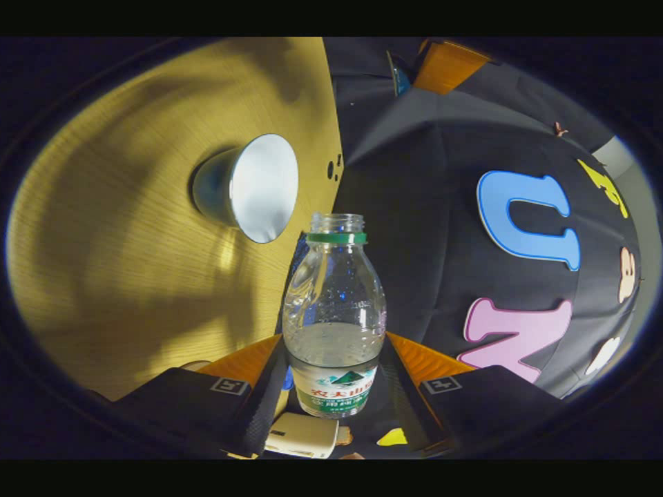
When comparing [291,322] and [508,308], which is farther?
[508,308]

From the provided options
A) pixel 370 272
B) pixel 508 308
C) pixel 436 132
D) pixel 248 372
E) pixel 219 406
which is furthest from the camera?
pixel 436 132

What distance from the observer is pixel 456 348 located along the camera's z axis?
0.406 meters

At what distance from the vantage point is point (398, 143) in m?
0.595

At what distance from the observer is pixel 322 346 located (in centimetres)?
10.9

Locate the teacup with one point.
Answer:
(257, 188)

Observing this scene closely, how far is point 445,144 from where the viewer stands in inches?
21.90

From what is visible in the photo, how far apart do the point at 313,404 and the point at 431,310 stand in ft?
1.371

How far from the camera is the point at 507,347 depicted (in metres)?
0.343

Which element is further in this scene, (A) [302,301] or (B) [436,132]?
(B) [436,132]

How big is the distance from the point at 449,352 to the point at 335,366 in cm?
44.1

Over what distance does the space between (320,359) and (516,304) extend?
0.530 meters

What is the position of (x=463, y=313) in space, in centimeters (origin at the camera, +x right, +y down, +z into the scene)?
(29.9, 15.7, 42.9)

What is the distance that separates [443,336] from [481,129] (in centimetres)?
68.7

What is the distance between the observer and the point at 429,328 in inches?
17.41

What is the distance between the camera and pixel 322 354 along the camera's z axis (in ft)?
0.356

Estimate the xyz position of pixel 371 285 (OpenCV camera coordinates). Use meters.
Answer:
(0.021, 0.022, 0.119)

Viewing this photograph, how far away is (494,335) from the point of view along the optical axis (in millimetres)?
378

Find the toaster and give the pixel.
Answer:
(302,435)
